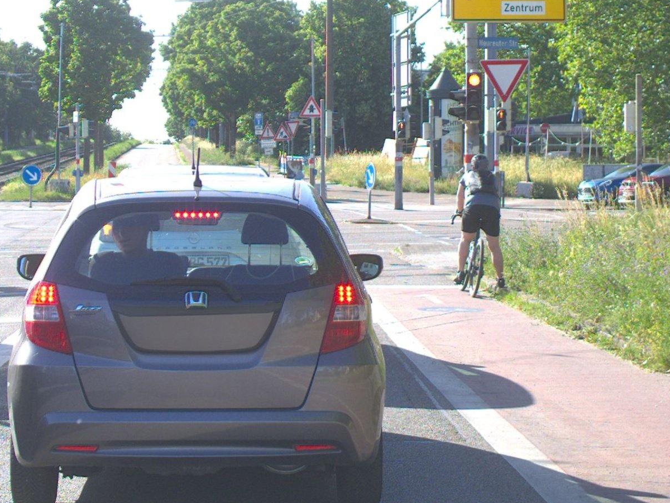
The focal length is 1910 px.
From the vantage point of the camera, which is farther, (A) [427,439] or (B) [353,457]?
(A) [427,439]

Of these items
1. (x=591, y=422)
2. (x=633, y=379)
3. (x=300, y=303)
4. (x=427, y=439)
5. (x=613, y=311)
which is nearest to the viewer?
(x=300, y=303)

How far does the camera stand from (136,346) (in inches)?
318

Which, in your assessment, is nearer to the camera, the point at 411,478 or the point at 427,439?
the point at 411,478

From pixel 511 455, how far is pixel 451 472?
0.84 metres

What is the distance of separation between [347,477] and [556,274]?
42.5ft

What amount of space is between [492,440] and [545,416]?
1216mm

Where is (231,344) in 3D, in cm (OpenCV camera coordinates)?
(-44, 39, 810)

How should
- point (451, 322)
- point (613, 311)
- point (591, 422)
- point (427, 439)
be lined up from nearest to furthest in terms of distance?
point (427, 439) < point (591, 422) < point (613, 311) < point (451, 322)

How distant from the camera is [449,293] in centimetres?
2341

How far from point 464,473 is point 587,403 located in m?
3.33

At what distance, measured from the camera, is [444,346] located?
16.9 meters

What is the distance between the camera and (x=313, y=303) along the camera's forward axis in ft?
26.5

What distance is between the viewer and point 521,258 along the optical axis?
24.9 meters

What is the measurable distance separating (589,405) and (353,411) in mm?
5061

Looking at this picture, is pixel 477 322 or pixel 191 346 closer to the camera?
pixel 191 346

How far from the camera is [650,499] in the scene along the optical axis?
9.24 m

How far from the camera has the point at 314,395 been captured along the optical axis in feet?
26.6

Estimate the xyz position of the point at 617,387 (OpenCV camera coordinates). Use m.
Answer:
(2.07, 0.99, 14.15)

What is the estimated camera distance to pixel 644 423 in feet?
39.5

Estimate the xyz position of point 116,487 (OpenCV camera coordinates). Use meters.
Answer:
(-0.97, 1.04, 8.50)

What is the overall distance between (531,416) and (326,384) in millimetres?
4401

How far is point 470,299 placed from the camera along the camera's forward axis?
22725mm
